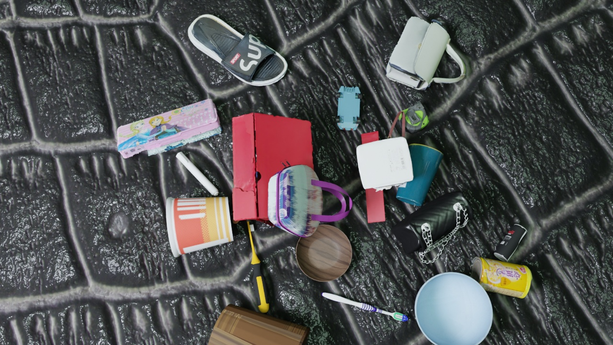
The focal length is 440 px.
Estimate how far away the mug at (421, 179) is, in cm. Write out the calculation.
Opposite edges: (427, 145), (408, 203)
Actual span across the view ≈ 13.4 cm
Span in the image = √((427 - 408)² + (203 - 145)²) = 61 px
Depth = focal length · actual span / span in the image = 440 · 13.4 / 61 = 96.7 cm
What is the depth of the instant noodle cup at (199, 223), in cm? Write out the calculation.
Opposite edges: (166, 226), (231, 226)
Actual span across the view ≈ 13.6 cm
Span in the image = 231 - 166 = 65 px
Depth = focal length · actual span / span in the image = 440 · 13.6 / 65 = 92.1 cm
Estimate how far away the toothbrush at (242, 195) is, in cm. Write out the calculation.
Opposite edges: (256, 172), (252, 219)
Actual span across the view ≈ 10.6 cm
Span in the image = √((256 - 252)² + (219 - 172)²) = 47 px
Depth = focal length · actual span / span in the image = 440 · 10.6 / 47 = 99.2 cm
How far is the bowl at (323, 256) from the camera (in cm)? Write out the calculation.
Opposite edges: (323, 224), (323, 282)
Actual span across the view ≈ 12.3 cm
Span in the image = 282 - 224 = 58 px
Depth = focal length · actual span / span in the image = 440 · 12.3 / 58 = 93.3 cm
